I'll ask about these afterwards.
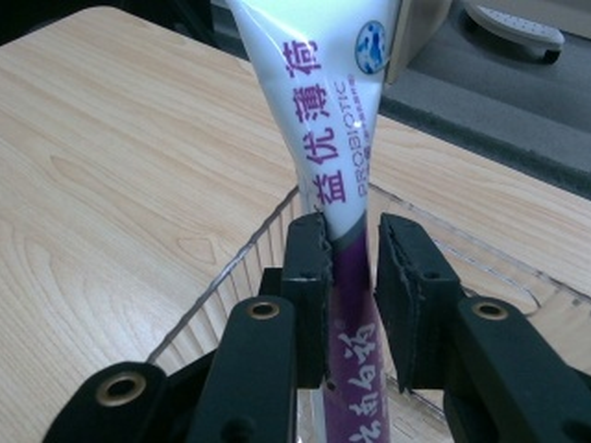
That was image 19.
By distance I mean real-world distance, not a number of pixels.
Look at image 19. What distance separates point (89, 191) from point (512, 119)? The segment joining point (89, 191) and point (512, 119) has a length of 140.3 cm.
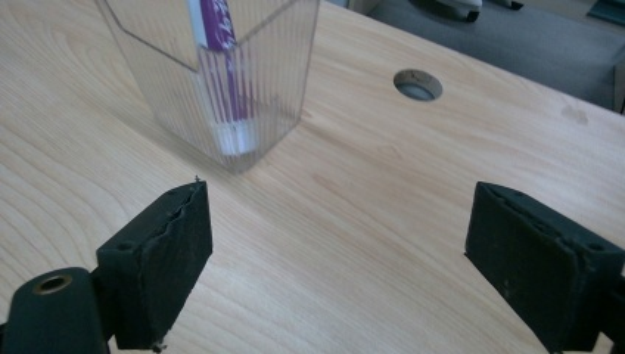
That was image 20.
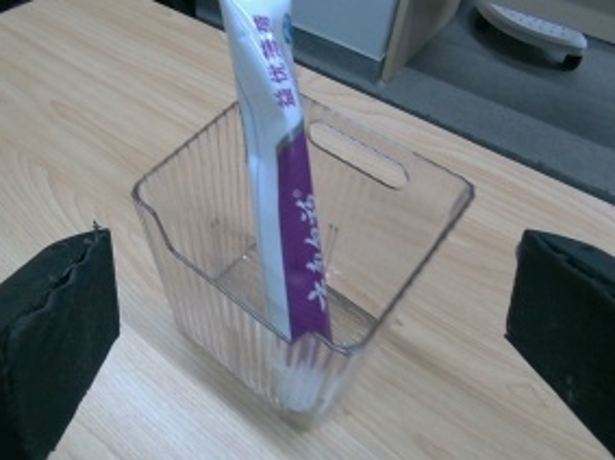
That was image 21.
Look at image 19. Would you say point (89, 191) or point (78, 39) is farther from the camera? For point (89, 191) versus point (78, 39), the deeper object is point (78, 39).
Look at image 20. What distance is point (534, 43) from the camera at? Point (534, 43) has a depth from the camera of 157.3 cm.
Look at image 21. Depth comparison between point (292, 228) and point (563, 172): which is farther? In terms of distance to the camera, between point (292, 228) and point (563, 172) the larger belongs to point (563, 172).
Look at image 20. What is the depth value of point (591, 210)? The image puts point (591, 210) at a depth of 24.8 cm.
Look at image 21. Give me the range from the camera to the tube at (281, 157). The tube at (281, 157) appears at a camera distance of 19.7 cm.
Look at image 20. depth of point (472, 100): Relative to the camera, point (472, 100) sits at a depth of 31.3 cm.
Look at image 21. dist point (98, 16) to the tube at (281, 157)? In the real scene, point (98, 16) and the tube at (281, 157) are separated by 39.0 cm, point to point.
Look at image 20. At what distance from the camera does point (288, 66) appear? The estimated depth of point (288, 66) from the camera is 20.7 cm.
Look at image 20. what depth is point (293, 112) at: The camera is separated from point (293, 112) by 25.6 cm.
